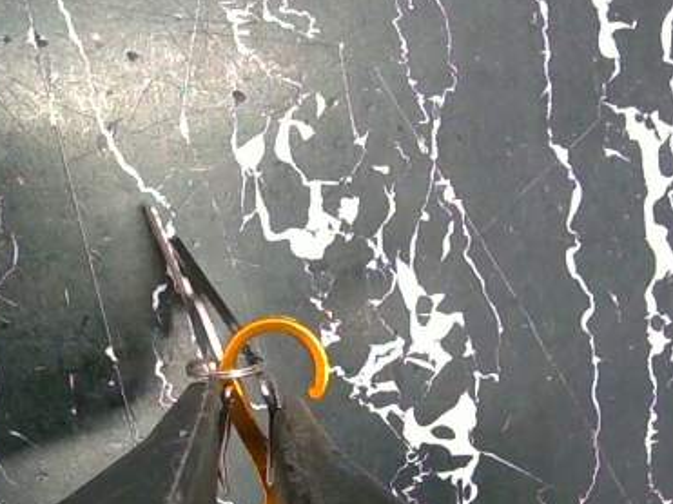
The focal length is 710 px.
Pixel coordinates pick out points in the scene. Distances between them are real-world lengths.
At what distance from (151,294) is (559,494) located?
168 mm

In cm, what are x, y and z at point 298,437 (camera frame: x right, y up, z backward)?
(-0.6, -2.9, -11.0)

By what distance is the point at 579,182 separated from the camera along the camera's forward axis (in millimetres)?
247

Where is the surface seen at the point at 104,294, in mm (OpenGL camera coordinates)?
(-61, -11, -182)

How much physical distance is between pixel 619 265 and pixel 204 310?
0.150 meters

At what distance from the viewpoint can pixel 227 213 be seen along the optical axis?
7.66 inches

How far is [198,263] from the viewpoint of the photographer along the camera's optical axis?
0.631 ft

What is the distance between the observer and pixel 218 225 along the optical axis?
194 millimetres

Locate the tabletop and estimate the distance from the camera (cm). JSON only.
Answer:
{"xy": [557, 147], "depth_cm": 24.1}

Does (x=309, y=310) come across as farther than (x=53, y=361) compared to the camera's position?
Yes

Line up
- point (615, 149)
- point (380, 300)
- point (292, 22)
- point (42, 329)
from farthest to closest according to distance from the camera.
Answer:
point (615, 149) → point (380, 300) → point (292, 22) → point (42, 329)

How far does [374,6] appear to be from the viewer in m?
0.207

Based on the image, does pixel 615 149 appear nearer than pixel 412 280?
No

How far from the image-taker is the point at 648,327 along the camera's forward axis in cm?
26.9

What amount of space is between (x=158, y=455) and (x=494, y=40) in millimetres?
173

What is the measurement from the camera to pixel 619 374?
266 millimetres

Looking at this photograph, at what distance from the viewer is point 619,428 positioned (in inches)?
10.62

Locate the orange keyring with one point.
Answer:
[278, 325]
